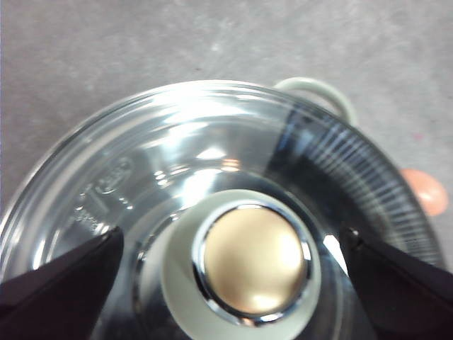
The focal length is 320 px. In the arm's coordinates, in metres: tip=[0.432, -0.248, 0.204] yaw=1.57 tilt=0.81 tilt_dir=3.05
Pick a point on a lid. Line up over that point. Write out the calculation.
Lid: pixel (172, 145)
Spot straight below the gripper: (231, 235)
Error right in the picture ≈ -0.033 m
Error up in the picture ≈ 0.074 m
Picture right, in the arm's axes = (cos(yaw), sin(yaw)) = (cos(1.57), sin(1.57)) = (0.001, 1.000)
Picture up, in the arm's axes = (-sin(yaw), cos(yaw)) = (-1.000, 0.001)
Move = error right × picture right + error up × picture up = -0.033 × (0.001, 1.000) + 0.074 × (-1.000, 0.001) = (-0.074, -0.033) m
Goal = tip + move = (0.432, -0.248) + (-0.074, -0.033) = (0.358, -0.281) m
Length of the move = √((-0.074)² + (-0.033)²) = 0.081 m
Lined up before moving (within 0.02 m)? 0.081 ≥ 0.02, so no
